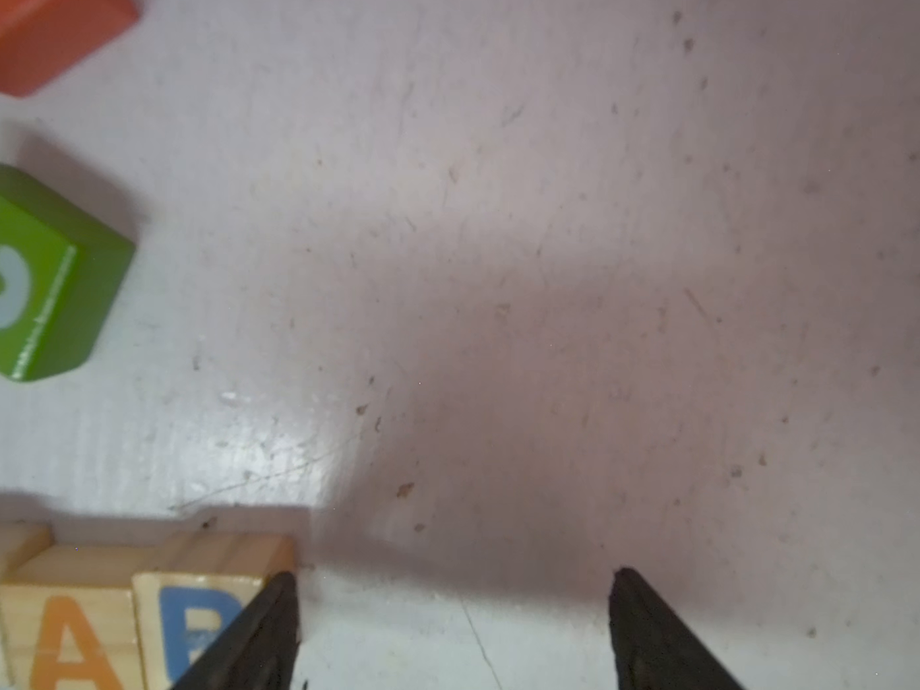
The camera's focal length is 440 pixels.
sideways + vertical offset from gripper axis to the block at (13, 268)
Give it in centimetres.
8.5 centimetres to the left, 6.3 centimetres up
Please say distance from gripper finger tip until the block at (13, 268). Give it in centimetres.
around 10.7 centimetres
